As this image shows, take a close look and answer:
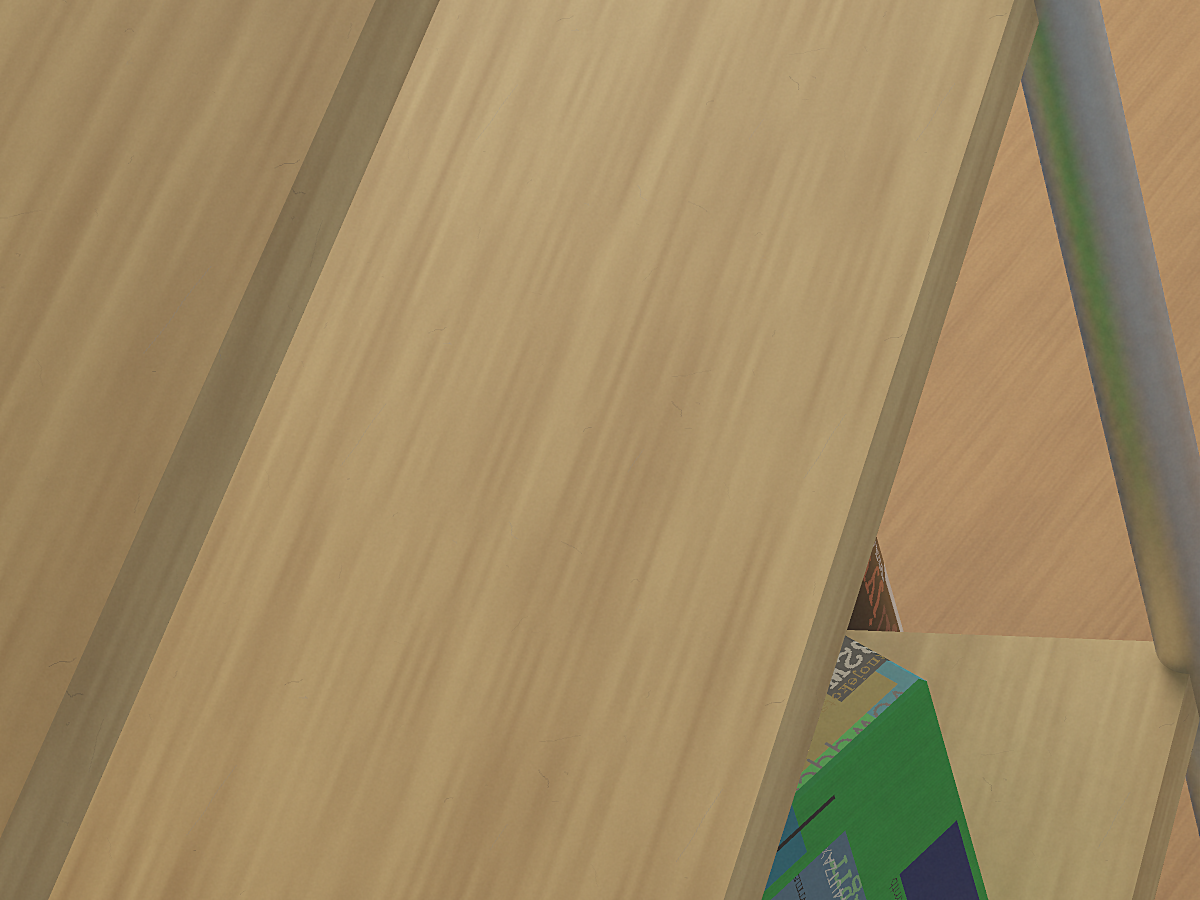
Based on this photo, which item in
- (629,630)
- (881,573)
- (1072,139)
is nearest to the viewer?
(629,630)

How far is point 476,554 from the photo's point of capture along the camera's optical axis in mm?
716

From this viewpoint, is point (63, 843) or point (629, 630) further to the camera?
point (629, 630)

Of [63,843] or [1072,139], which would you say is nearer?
[63,843]

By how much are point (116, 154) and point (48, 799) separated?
87 mm

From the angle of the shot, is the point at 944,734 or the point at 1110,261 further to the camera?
the point at 944,734

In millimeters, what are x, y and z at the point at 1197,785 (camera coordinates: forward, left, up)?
(910, -106, -59)

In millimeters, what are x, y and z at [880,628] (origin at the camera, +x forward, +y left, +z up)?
(1030, -56, -36)

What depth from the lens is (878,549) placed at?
1.035 m

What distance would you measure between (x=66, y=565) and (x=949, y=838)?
351mm

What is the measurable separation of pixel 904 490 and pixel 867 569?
166mm

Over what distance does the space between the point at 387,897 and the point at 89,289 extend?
0.170m

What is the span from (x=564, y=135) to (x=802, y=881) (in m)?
0.123

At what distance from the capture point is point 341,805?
687 mm

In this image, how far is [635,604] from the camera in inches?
27.62

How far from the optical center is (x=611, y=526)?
0.714m

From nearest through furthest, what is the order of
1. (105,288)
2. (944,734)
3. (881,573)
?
1. (105,288)
2. (944,734)
3. (881,573)

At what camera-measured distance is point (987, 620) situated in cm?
114.9

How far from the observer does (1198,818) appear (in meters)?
0.918

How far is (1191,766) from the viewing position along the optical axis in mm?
907

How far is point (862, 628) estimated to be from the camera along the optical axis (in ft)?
3.349

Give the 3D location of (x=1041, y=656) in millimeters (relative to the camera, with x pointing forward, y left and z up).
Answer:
(899, -77, -36)

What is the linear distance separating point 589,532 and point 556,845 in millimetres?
58
